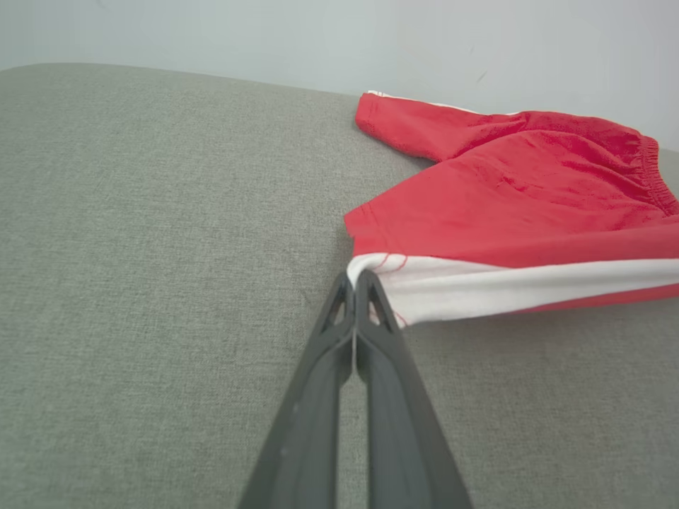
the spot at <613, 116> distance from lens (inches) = 23.0
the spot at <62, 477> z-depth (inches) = 5.3
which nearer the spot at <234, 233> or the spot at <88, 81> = spot at <234, 233>
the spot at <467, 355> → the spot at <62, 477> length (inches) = 7.3
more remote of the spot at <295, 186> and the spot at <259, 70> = spot at <259, 70>
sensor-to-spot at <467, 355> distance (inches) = 7.2
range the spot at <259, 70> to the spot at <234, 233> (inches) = 16.3
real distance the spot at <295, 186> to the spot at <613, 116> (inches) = 25.9
